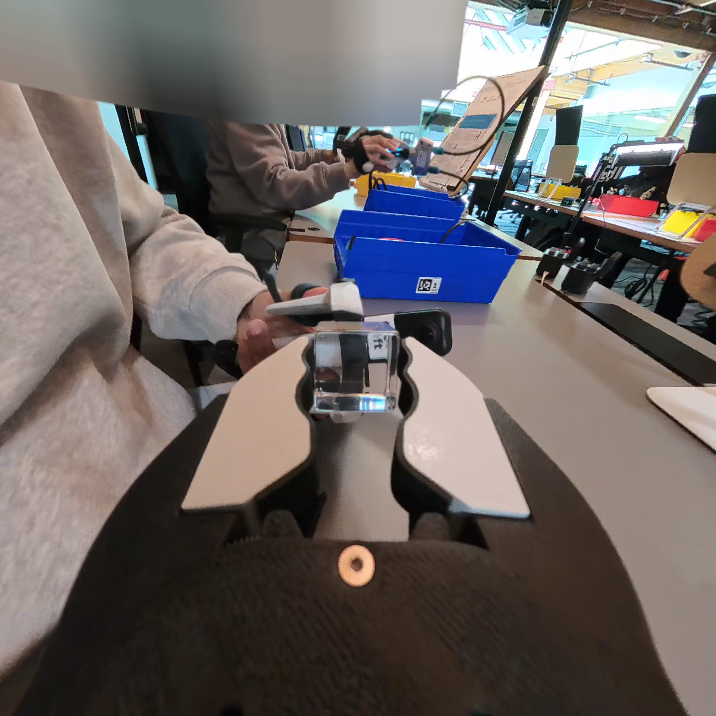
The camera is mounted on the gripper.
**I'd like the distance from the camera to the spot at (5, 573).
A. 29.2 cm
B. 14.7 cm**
B

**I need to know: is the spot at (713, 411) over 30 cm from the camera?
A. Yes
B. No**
A

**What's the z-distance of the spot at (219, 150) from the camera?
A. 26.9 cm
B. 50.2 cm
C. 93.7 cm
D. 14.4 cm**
C

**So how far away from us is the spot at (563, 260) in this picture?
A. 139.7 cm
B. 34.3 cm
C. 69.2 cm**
C

